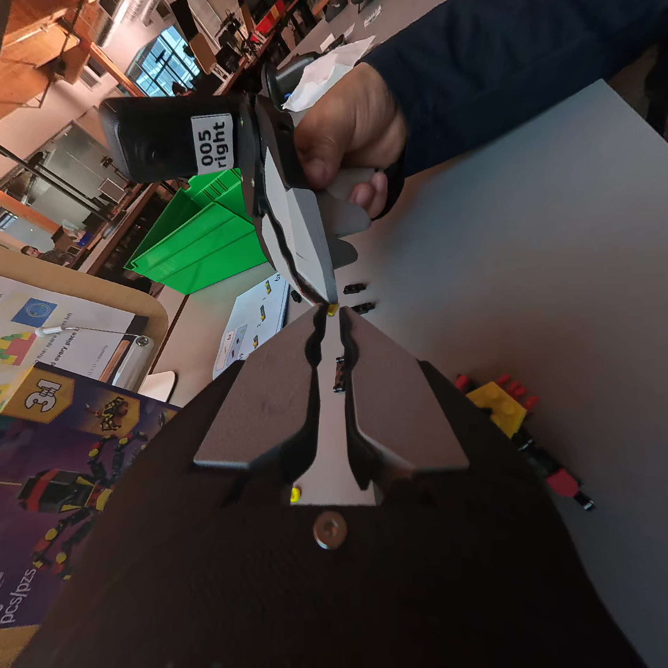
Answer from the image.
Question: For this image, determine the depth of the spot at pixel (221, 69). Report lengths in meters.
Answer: 2.801 m

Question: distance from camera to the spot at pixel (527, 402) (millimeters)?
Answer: 109 mm

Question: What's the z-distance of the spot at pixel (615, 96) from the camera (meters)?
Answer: 0.193 m

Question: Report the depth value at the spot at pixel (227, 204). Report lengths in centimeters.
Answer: 52.7 cm

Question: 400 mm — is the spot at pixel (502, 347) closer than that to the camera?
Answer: yes

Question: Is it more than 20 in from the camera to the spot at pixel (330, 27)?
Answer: yes

